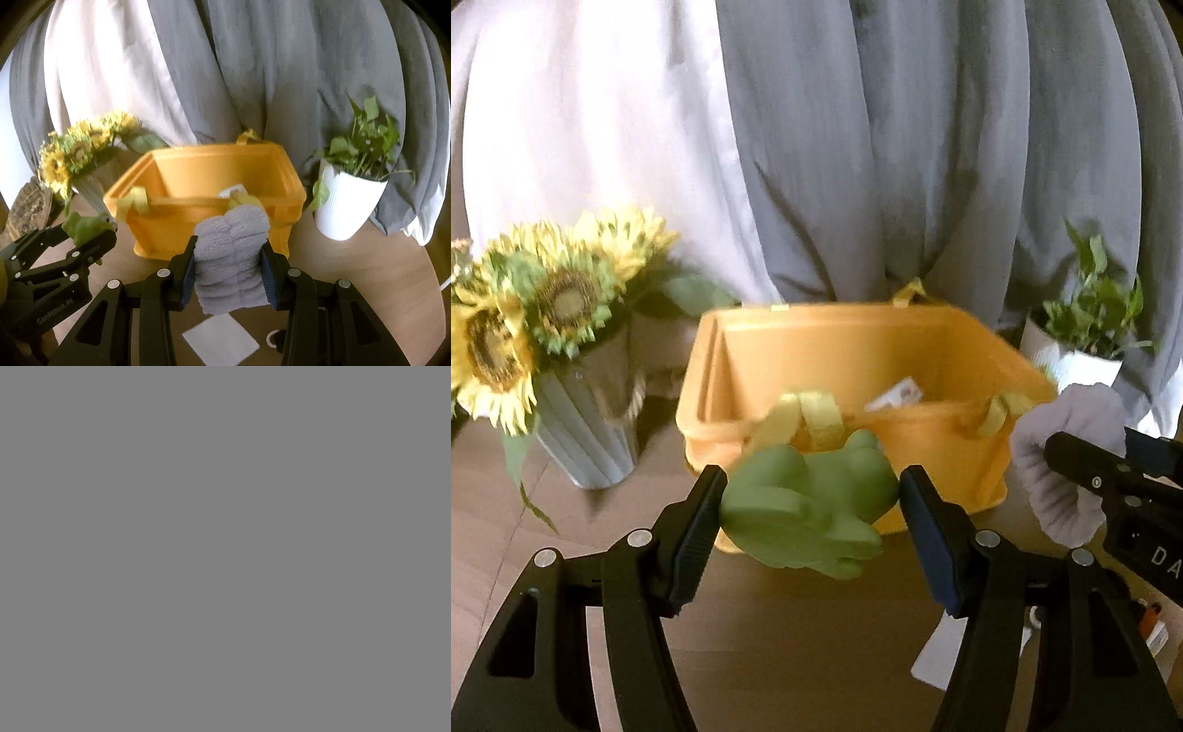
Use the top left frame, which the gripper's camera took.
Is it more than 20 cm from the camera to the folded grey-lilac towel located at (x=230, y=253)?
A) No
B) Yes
A
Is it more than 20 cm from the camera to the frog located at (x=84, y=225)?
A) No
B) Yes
A
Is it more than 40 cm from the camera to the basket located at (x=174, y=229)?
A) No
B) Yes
A
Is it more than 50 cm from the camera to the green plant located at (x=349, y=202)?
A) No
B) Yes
A
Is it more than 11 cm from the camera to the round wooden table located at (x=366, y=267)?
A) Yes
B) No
A
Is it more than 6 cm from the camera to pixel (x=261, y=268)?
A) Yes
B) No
A
